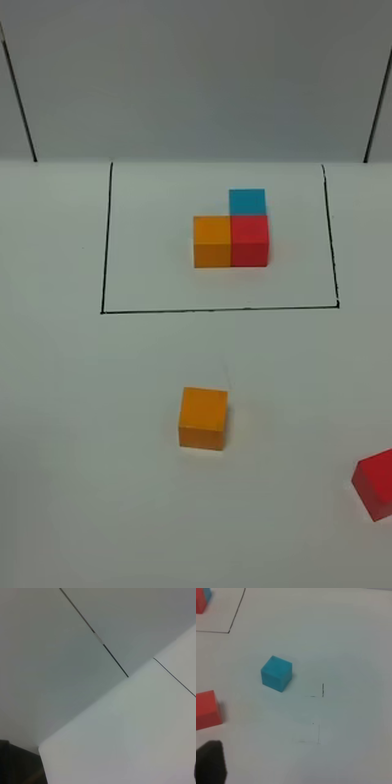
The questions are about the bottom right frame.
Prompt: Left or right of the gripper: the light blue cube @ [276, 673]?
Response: left

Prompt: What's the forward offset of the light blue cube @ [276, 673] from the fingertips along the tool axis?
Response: about 295 millimetres

